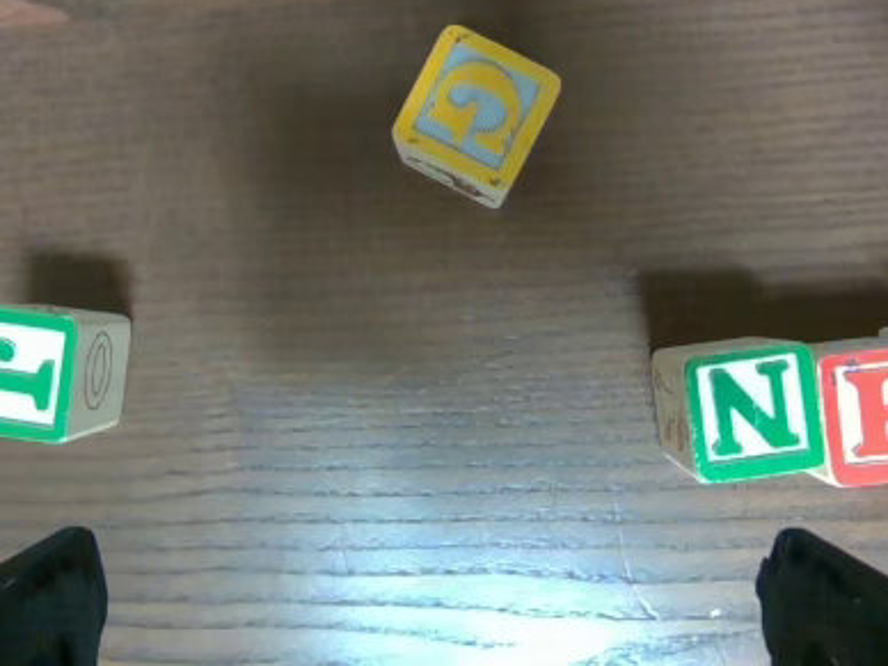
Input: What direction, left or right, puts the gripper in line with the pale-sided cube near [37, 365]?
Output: Left.
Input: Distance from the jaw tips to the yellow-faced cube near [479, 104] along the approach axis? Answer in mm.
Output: About 102 millimetres.
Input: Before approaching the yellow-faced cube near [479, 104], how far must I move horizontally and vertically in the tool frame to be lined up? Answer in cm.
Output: 1.3 centimetres right and 4.0 centimetres up.
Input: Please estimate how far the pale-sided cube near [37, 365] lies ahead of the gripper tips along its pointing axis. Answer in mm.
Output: About 79 millimetres.
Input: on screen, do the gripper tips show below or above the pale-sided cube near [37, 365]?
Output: Below.
